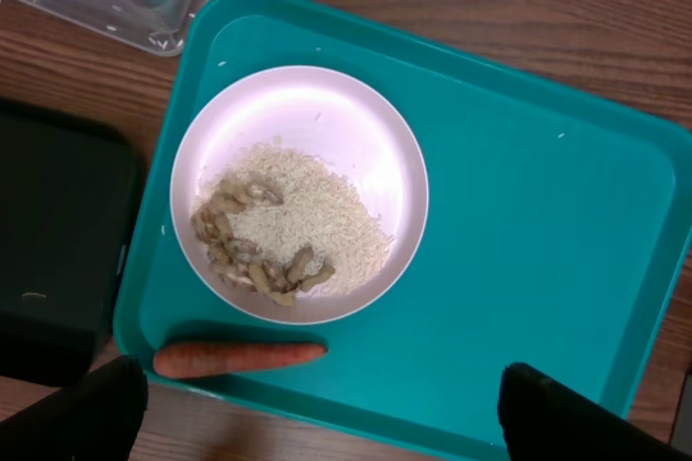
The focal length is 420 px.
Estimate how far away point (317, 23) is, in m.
0.303
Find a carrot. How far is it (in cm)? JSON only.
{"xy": [199, 359], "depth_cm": 30.0}
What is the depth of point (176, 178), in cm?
29.7
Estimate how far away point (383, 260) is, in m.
0.319
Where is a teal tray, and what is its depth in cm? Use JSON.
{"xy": [569, 178], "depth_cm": 32.7}
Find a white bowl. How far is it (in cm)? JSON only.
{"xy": [299, 103], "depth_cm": 30.6}
